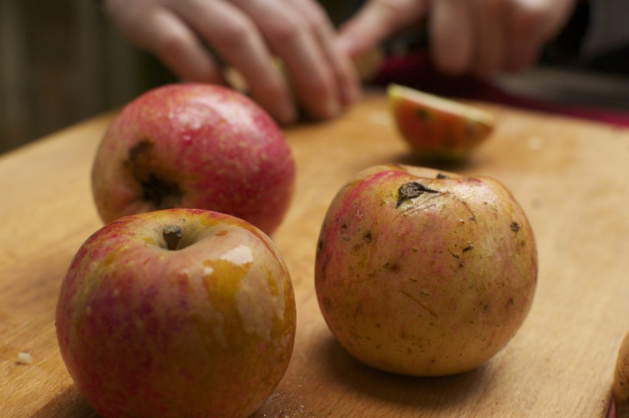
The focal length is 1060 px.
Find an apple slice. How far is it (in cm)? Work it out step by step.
Position in the image: (438, 123)
Edge pixels: (389, 102), (483, 140)
Apparent size = sqrt((483 - 389)^2 + (140 - 102)^2) = 101 px
Physical size ≈ 5.3 cm
Depth = focal length * physical size / apparent size = 1060 * 5.3 / 101 = 55.6 cm
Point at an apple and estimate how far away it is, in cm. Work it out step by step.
Position in the image: (424, 268)
Edge pixels: (317, 256), (535, 284)
Apparent size = sqrt((535 - 317)^2 + (284 - 256)^2) = 220 px
Physical size ≈ 7.1 cm
Depth = focal length * physical size / apparent size = 1060 * 7.1 / 220 = 34.2 cm
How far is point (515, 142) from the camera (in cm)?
60.7
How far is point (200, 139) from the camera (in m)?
0.390
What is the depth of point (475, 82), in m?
0.747
